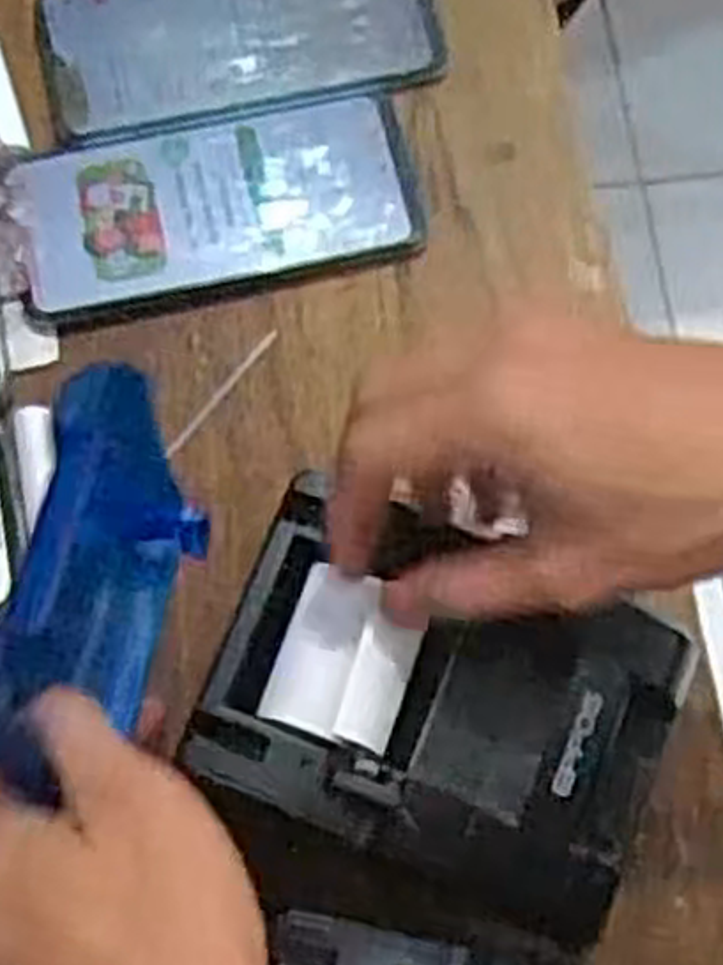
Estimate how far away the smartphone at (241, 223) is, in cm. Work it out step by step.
Opposite edges: (26, 247), (412, 168)
Actual size across the line of sight ≈ 16.2 cm
Size in the image = √((412 - 26)² + (247 - 168)²) = 394 px
Focal length ≈ 1360 px
Depth = focal length · actual size / size in the image = 1360 · 16.2 / 394 = 55.9 cm
